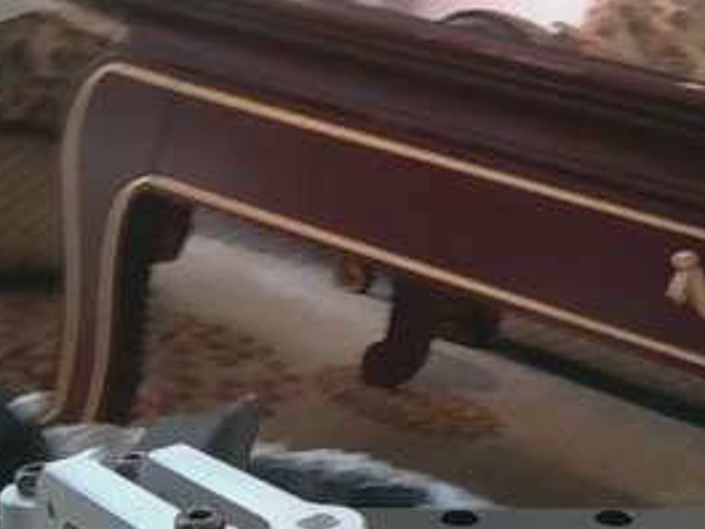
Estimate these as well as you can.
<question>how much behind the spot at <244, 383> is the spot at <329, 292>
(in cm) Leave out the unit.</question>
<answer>76</answer>
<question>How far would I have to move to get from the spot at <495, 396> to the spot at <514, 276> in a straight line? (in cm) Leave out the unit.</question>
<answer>98</answer>
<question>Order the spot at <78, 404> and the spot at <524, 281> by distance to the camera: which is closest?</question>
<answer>spot at <524, 281></answer>
